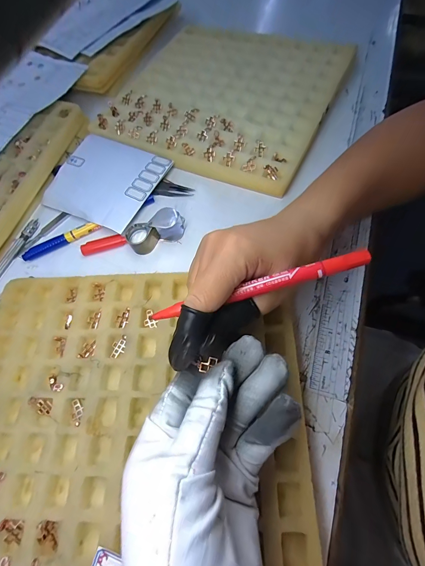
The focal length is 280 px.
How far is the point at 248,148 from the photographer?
0.321 meters

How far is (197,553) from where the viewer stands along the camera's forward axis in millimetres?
109

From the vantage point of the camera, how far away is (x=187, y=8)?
73.2 cm

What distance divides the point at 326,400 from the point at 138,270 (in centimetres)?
20.3

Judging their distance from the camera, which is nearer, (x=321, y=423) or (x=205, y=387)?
(x=205, y=387)

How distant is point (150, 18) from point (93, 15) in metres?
0.089

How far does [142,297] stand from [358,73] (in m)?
0.406

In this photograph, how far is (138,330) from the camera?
23.5 cm

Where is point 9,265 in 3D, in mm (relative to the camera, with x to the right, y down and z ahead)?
(-210, -17, 288)

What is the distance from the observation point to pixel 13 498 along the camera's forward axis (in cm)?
19.3

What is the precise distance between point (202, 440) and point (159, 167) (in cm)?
28.3

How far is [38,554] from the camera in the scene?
17.2 centimetres

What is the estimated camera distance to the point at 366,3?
602 millimetres

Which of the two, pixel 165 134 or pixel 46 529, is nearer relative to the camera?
pixel 46 529

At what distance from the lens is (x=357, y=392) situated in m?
0.417

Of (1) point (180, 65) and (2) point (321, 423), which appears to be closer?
(2) point (321, 423)

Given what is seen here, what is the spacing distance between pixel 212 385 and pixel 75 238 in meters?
0.226

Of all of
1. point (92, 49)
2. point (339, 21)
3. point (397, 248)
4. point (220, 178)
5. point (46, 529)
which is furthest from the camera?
point (339, 21)

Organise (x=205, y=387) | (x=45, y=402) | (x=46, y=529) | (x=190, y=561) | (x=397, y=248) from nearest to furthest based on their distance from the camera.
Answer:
(x=190, y=561)
(x=205, y=387)
(x=46, y=529)
(x=45, y=402)
(x=397, y=248)

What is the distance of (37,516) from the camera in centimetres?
17.9

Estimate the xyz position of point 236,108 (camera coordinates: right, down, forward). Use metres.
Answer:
(0.029, -0.214, 0.355)

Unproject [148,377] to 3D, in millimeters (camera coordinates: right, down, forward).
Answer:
(-52, 77, 226)

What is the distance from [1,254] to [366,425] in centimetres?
48.9
